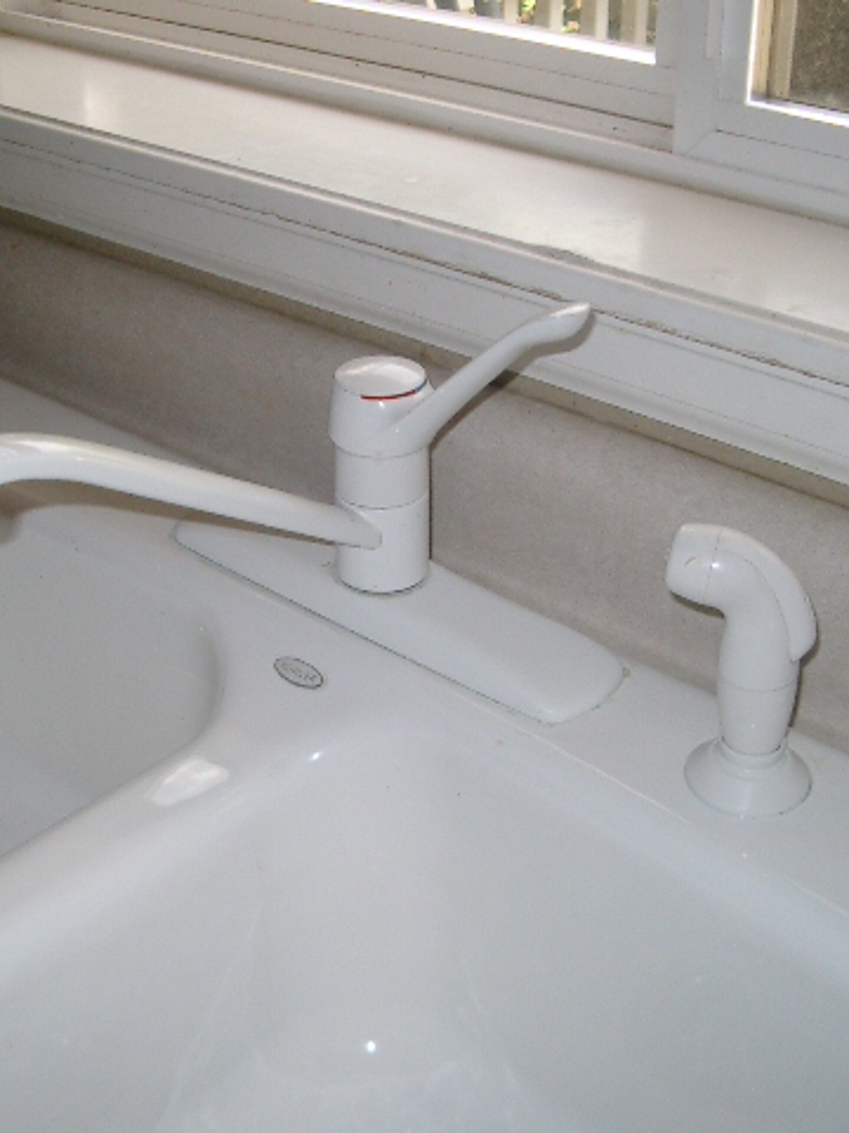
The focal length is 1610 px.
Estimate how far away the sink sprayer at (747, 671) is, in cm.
60.8
